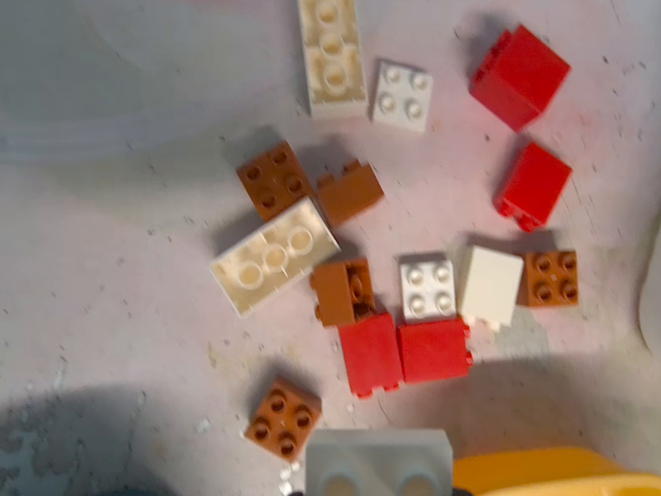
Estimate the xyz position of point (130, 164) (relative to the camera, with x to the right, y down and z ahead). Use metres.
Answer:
(-0.112, -0.043, 0.254)

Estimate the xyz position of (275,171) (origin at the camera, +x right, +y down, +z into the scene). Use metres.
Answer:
(-0.029, -0.038, 0.236)

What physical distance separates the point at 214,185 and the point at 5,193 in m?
0.110

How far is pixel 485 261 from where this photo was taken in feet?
0.788

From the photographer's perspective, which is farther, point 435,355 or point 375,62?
point 375,62

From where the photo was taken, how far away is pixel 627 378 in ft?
0.834

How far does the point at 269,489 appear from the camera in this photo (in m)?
0.249

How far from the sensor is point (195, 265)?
253mm

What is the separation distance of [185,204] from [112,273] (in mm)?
54

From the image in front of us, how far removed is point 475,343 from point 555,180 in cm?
10.6

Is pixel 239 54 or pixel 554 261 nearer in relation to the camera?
pixel 554 261

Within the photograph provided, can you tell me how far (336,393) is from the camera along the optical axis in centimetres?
25.2

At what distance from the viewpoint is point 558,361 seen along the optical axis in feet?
0.834

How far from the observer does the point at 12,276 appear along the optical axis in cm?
25.1

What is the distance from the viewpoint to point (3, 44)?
255mm

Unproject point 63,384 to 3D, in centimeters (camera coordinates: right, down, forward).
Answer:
(-14.8, 7.2, 24.9)

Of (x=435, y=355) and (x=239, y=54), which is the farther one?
(x=239, y=54)

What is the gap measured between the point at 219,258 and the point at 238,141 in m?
0.069

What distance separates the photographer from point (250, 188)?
235mm

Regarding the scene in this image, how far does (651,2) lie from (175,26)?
0.304 metres

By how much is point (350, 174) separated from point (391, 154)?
4.5 centimetres
